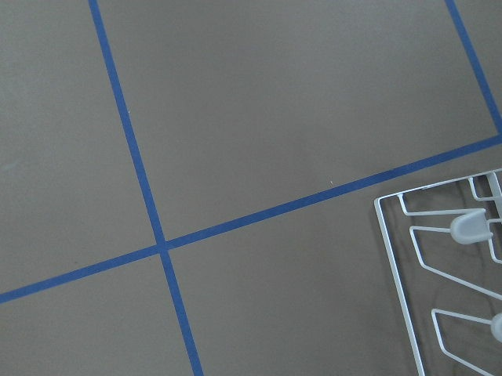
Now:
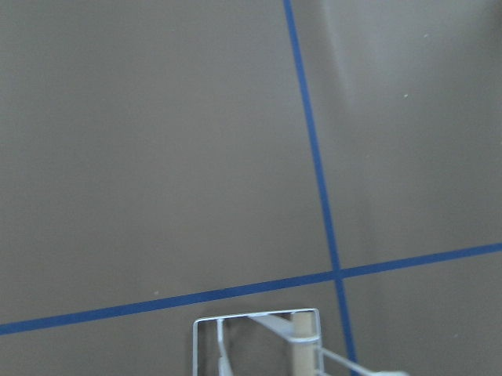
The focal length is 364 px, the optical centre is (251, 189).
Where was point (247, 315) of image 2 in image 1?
[423, 187]
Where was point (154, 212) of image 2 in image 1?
[312, 110]
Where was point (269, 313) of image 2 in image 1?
[443, 183]
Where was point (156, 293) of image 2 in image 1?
[331, 182]
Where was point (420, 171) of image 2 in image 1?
out of view
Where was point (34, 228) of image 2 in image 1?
[209, 144]
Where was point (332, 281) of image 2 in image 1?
[501, 145]
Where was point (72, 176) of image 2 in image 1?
[229, 91]
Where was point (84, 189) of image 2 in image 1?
[242, 101]
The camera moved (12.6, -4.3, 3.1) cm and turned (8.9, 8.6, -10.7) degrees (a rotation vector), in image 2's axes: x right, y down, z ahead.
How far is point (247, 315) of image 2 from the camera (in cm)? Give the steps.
Match in image 1: (423, 187)
Lens distortion: small
With the camera's turn undone = (423, 187) rotated by (-8.9, -8.6, 10.7) degrees = (355, 268)
Parallax in x = 355 - 247 = 108 px
Pixels from centre = 355 - 251 = 104 px
Depth = (focal length * move right - pixels from centre * move ahead) / parallax = (364 * 12.6 - 104 * 3.1) / 108 = (4586.4 - 322.4) / 108 = 4264 / 108 = 39.5 cm
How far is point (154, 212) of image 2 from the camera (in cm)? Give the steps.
Match in image 1: (312, 110)
Lens distortion: small
With the camera's turn undone = (312, 110) rotated by (-8.9, -8.6, 10.7) degrees = (264, 175)
Parallax in x = 264 - 154 = 110 px
Pixels from centre = 264 - 251 = 13 px
Depth = (focal length * move right - pixels from centre * move ahead) / parallax = (364 * 12.6 - 13 * 3.1) / 110 = (4586.4 - 40.3) / 110 = 4546.1 / 110 = 41.3 cm
